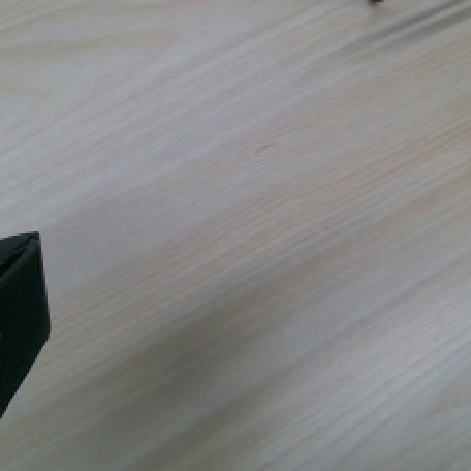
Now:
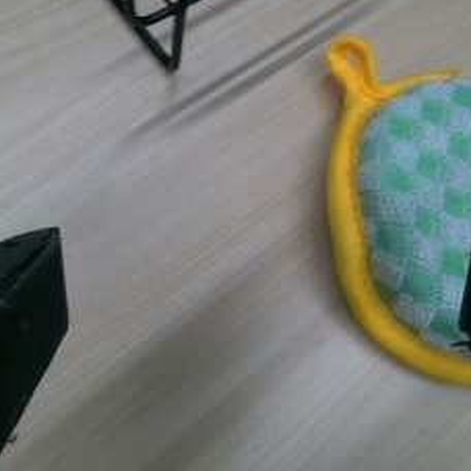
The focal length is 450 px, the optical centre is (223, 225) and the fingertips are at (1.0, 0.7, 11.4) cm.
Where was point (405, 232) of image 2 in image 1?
out of view
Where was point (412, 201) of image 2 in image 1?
out of view
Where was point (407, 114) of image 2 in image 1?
out of view
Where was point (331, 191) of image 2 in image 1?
out of view
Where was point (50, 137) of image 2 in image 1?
[270, 42]
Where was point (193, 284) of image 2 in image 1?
[387, 186]
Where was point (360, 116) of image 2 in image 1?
out of view
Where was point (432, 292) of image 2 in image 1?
out of view
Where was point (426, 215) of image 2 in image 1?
out of view
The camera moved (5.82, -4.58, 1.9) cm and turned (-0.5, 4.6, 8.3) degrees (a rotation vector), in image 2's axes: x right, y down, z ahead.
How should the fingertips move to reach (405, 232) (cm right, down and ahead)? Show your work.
Match in image 1: out of view, so can't triangulate
Depth ≈ 14.9 cm
Right of the camera = (x − centre x) × depth ÷ focal length = (405 − 223) × 14.9 ÷ 450 = 6.0 cm
Down from the camera = (y − centre y) × depth ÷ focal length = (232 − 225) × 14.9 ÷ 450 = 0.2 cm
Offset = (right, down, depth) − fingertips = (6.0, 0.2, 14.9) − (1.0, 0.7, 11.4) = (5.0, -0.5, 3.5) cm
Between the fingers? no
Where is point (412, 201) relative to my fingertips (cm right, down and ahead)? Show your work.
Match in image 1: out of view, so can't triangulate
Depth ≈ 15.3 cm
Right of the camera = (x − centre x) × depth ÷ focal length = (412 − 223) × 15.3 ÷ 450 = 6.4 cm
Down from the camera = (y − centre y) × depth ÷ focal length = (201 − 225) × 15.3 ÷ 450 = -0.8 cm
Offset = (right, down, depth) − fingertips = (6.4, -0.8, 15.3) − (1.0, 0.7, 11.4) = (5.4, -1.5, 3.9) cm
Between the fingers? no
